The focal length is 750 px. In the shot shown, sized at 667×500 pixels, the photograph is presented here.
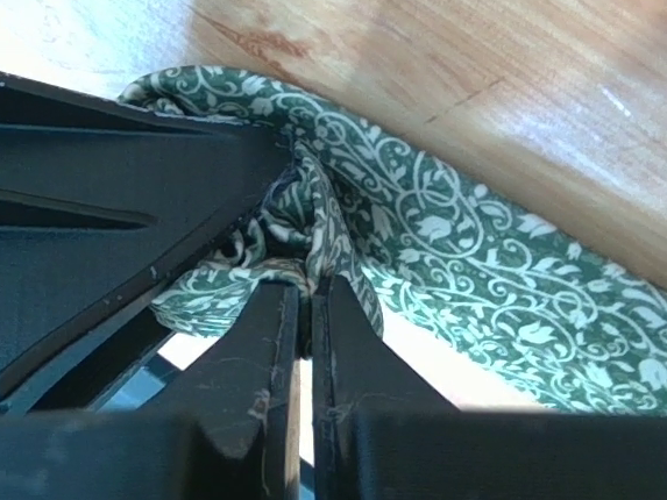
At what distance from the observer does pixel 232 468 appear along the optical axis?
0.143 ft

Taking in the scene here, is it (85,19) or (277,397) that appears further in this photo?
(85,19)

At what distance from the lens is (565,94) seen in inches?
4.83

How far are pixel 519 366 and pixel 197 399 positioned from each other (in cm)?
10.4

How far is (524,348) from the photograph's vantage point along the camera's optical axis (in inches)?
6.52

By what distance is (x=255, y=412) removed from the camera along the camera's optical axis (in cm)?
8.0

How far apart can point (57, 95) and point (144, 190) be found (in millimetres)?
24

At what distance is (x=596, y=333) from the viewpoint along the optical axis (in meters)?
0.151

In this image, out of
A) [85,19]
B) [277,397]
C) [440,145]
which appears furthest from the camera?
[85,19]

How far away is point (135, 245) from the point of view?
13.7 cm

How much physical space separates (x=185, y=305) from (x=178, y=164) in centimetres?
2.8

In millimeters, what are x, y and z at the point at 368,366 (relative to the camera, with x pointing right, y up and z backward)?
(4, -15, -96)

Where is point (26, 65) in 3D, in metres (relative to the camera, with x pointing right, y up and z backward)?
(-0.087, 0.052, -0.206)

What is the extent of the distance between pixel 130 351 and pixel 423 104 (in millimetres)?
79

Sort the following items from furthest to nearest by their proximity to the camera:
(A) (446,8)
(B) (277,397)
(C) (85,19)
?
(C) (85,19) > (A) (446,8) > (B) (277,397)

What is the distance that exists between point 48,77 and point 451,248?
4.90 inches

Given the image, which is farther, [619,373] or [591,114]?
[619,373]

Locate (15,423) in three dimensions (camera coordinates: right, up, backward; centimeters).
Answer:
(-1.5, -0.8, -3.5)

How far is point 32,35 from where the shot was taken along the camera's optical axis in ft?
0.635

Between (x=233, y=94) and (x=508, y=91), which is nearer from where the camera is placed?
(x=508, y=91)

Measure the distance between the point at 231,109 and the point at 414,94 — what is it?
43 mm

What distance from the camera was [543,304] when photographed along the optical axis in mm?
154

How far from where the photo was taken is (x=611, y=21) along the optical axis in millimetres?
109
